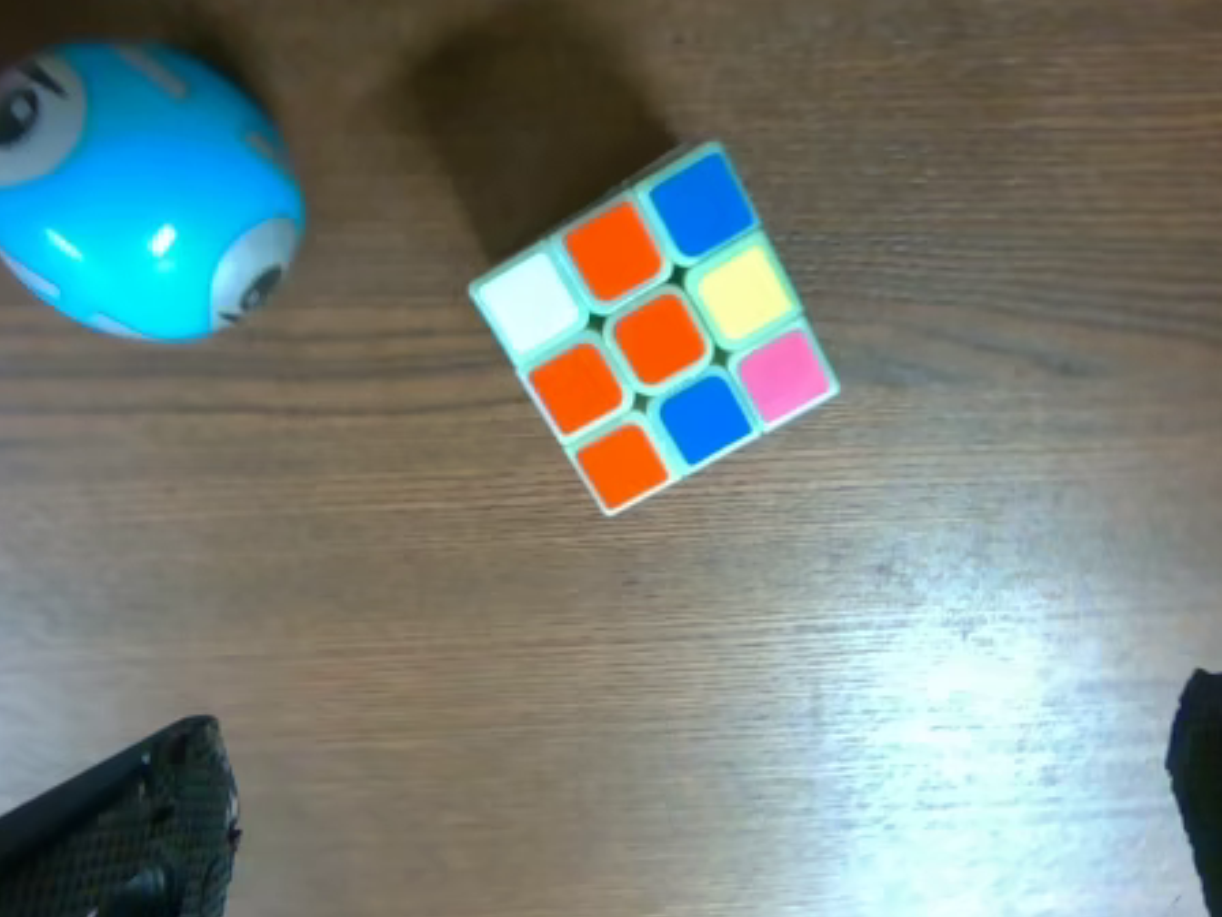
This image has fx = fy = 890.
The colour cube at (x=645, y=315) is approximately 0.056 m in width.
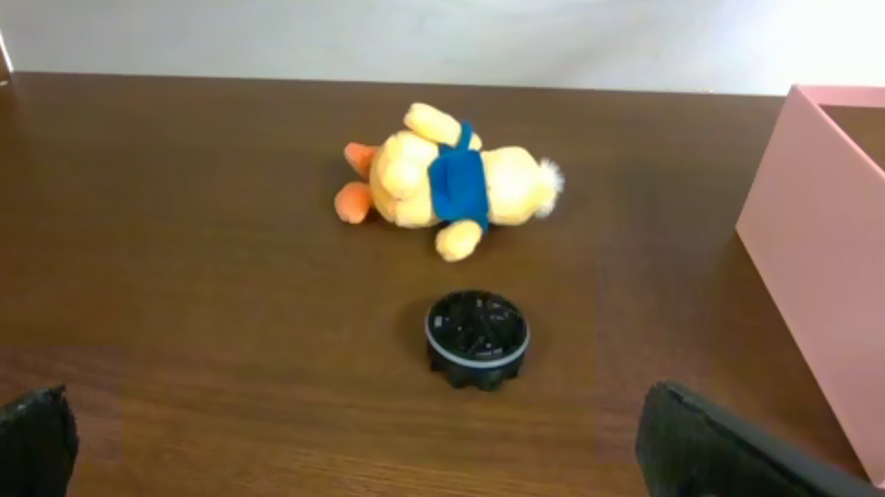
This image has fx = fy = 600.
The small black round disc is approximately 0.050 m in width.
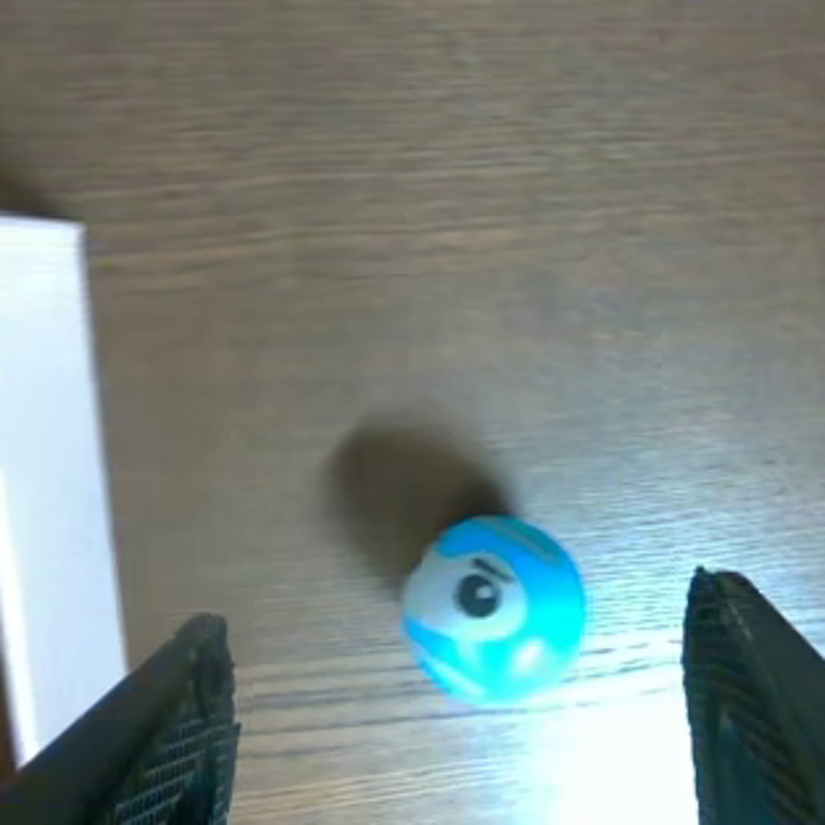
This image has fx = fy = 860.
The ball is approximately 0.055 m in width.
